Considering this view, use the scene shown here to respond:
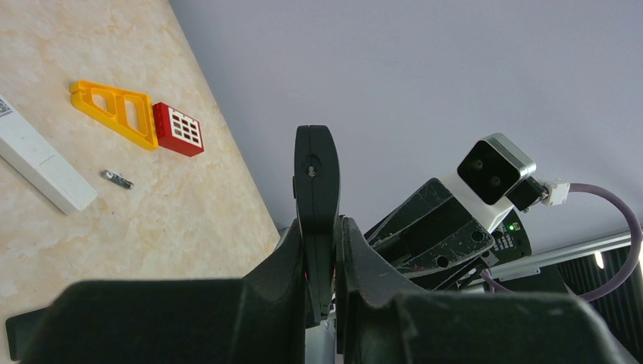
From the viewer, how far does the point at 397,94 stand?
0.79 m

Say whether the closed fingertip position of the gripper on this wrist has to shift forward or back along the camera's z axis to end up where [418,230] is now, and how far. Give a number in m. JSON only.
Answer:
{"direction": "forward", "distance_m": 0.092}

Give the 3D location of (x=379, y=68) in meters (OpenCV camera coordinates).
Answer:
(0.125, -0.270, 0.778)

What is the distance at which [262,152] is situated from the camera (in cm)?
87.6

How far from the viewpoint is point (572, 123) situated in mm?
759

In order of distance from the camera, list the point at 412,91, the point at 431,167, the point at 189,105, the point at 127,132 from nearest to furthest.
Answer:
the point at 127,132 → the point at 189,105 → the point at 412,91 → the point at 431,167

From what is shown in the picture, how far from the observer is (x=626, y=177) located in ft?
2.55

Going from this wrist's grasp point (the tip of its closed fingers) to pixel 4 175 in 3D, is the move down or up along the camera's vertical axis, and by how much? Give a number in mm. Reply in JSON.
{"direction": "up", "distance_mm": 26}

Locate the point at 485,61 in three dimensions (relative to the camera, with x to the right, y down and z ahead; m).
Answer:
(0.363, -0.275, 0.744)

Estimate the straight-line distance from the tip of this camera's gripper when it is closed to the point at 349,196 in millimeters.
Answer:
737

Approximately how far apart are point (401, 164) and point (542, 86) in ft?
1.19

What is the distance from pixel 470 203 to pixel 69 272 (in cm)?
40.8

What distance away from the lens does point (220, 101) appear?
849 millimetres

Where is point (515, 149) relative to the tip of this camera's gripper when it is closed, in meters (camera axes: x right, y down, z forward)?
(0.145, -0.044, 0.102)

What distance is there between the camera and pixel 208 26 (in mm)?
798

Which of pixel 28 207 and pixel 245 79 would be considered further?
pixel 245 79

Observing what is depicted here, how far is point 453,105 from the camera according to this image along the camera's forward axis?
782mm

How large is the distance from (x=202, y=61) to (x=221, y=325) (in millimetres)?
900

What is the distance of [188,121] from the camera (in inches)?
23.43

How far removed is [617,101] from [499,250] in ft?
2.32

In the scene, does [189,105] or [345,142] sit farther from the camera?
[345,142]

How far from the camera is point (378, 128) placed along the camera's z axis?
0.82 m

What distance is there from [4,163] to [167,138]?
226 millimetres

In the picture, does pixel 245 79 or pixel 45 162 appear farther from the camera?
pixel 245 79

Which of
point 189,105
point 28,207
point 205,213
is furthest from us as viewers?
point 189,105

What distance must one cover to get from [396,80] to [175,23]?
52.4 cm

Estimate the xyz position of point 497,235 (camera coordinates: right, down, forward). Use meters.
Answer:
(0.153, 0.048, 0.293)
